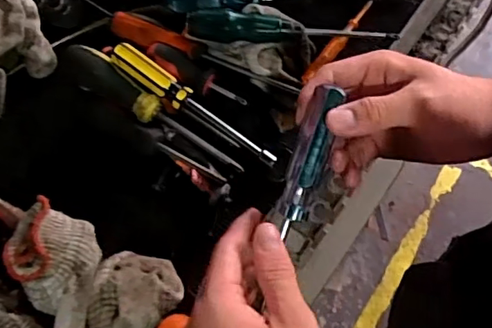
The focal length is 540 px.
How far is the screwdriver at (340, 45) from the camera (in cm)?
52.1
